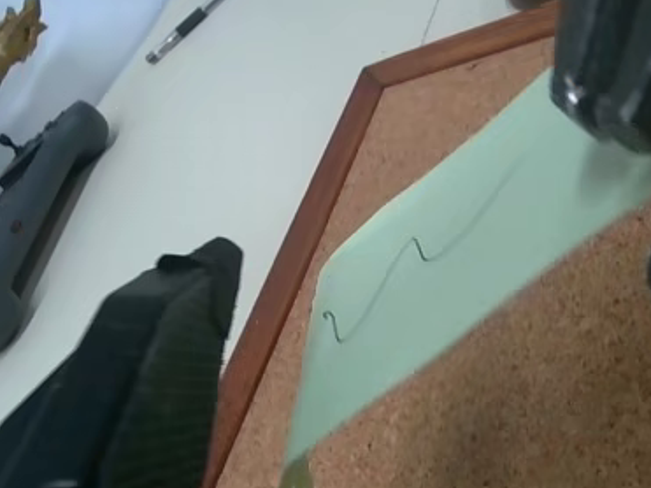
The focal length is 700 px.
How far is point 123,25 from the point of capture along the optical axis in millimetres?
675

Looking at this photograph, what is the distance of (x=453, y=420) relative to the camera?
0.556 ft

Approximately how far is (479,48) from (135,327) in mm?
216

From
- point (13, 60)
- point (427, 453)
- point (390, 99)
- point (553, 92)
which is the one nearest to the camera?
point (553, 92)

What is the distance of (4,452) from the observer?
0.212 feet

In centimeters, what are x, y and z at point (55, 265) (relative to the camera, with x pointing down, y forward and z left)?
(1.3, 44.5, 16.6)

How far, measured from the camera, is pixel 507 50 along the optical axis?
248mm

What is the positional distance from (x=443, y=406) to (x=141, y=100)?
43.7cm

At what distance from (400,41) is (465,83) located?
3.34 inches

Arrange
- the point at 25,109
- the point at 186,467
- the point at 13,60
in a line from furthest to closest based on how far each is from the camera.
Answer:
the point at 25,109 → the point at 13,60 → the point at 186,467

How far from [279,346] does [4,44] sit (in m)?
0.43

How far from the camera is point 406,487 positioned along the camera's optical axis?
16.7cm

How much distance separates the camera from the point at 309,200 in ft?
0.89

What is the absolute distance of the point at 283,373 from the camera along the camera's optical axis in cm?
22.4

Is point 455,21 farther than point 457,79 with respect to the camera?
Yes

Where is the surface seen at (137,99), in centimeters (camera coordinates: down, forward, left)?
(-11.5, 55.7, 14.7)

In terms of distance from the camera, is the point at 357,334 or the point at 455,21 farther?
the point at 455,21

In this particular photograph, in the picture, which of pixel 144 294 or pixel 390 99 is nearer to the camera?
pixel 144 294

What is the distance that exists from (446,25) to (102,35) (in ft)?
1.46

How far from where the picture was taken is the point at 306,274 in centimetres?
24.9

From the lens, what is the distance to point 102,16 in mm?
659

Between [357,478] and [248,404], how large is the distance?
0.185 ft

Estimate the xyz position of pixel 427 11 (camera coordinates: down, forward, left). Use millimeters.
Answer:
(-114, 330, -50)
